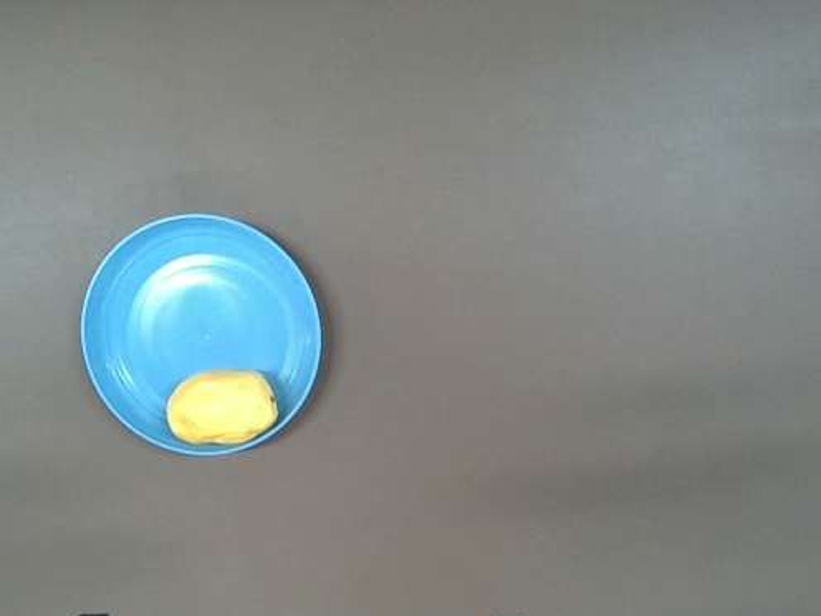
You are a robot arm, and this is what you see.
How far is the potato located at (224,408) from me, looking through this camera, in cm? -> Estimated at 51.7 centimetres.
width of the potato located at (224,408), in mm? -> My estimate is 58 millimetres.
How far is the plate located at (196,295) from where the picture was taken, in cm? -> That's 54.7 centimetres.
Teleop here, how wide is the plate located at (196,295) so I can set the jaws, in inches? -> It measures about 7.9 inches.
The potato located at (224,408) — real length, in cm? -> around 8.8 centimetres
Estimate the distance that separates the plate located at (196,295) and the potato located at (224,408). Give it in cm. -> It comes to 10.5 centimetres.
